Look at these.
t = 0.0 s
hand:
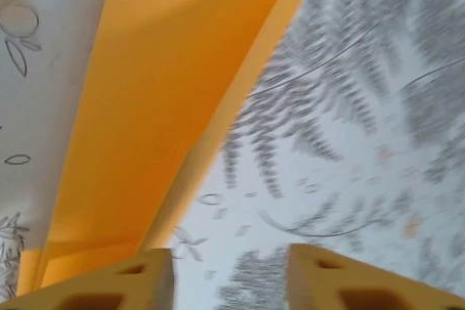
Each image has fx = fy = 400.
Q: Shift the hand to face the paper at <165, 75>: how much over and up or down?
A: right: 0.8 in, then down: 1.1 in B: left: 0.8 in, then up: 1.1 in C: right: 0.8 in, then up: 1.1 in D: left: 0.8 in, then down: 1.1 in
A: B
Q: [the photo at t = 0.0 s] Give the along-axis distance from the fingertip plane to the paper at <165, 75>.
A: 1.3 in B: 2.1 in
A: B
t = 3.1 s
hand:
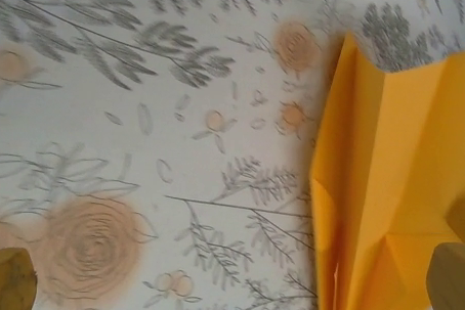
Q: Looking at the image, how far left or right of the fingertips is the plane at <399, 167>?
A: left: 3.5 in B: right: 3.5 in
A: B
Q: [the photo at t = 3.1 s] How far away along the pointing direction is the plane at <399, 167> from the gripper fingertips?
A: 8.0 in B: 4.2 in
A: B
